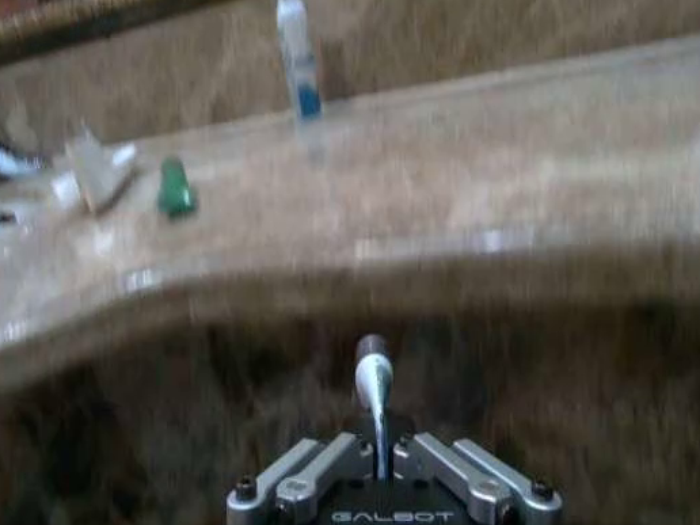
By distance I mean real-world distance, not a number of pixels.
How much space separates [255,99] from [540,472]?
54.2cm

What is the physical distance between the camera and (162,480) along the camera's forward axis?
0.399 m

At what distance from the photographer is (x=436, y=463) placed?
0.545ft

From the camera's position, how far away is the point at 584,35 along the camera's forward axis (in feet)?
1.774

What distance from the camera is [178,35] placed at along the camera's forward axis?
0.675 m

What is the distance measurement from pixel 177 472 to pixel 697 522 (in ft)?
1.394

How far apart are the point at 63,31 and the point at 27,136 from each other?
18.8cm

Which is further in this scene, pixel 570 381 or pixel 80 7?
pixel 80 7

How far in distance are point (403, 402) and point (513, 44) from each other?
0.398 metres

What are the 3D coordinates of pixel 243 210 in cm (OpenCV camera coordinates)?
(-9.2, -3.3, 38.3)

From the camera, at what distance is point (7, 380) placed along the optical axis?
32.1cm

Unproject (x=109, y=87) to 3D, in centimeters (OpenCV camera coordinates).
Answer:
(-39.4, -21.4, 73.2)

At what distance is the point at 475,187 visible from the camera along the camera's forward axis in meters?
0.322

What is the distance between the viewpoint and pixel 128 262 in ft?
1.151

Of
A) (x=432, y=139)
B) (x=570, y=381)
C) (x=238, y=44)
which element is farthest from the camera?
(x=238, y=44)

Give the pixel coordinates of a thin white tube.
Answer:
[371,390]

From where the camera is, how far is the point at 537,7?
544 mm

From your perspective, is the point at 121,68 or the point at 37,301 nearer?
the point at 37,301
